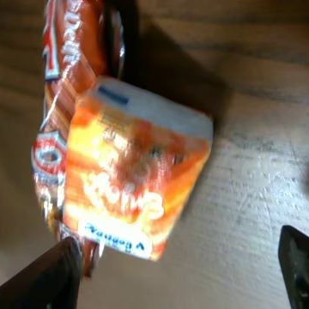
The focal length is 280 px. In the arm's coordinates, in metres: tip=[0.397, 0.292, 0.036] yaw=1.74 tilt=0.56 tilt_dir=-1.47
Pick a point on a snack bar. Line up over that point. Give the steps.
Snack bar: pixel (72, 52)
Going straight down, the gripper lands at: (220, 200)
Error right in the picture ≈ -0.051 m
Error up in the picture ≈ 0.064 m
Picture right, in the arm's axes = (cos(yaw), sin(yaw)) = (cos(1.74), sin(1.74)) = (-0.168, 0.986)
Picture up, in the arm's axes = (-sin(yaw), cos(yaw)) = (-0.986, -0.168)
Move = error right · picture right + error up · picture up = -0.051 · (-0.168, 0.986) + 0.064 · (-0.986, -0.168) = (-0.055, -0.061) m
New position = tip + move = (0.397, 0.292) + (-0.055, -0.061) = (0.342, 0.231) m
Length of the move = √((-0.055)² + (-0.061)²) = 0.082 m
Lined up before the move (within 0.02 m)? 0.082 ≥ 0.02, so no
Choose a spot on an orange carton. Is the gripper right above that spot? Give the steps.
Orange carton: pixel (132, 181)
Going straight down, the gripper lands at: (220, 200)
Error right in the picture ≈ -0.020 m
Error up in the picture ≈ 0.021 m
Picture right, in the arm's axes = (cos(yaw), sin(yaw)) = (cos(1.74), sin(1.74)) = (-0.168, 0.986)
Picture up, in the arm's axes = (-sin(yaw), cos(yaw)) = (-0.986, -0.168)
Move = error right · picture right + error up · picture up = -0.020 · (-0.168, 0.986) + 0.021 · (-0.986, -0.168) = (-0.017, -0.023) m
New position = tip + move = (0.397, 0.292) + (-0.017, -0.023) = (0.380, 0.269) m
Length of the move = √((-0.017)² + (-0.023)²) = 0.029 m
Lined up (within 0.02 m)? 0.029 ≥ 0.02, so no
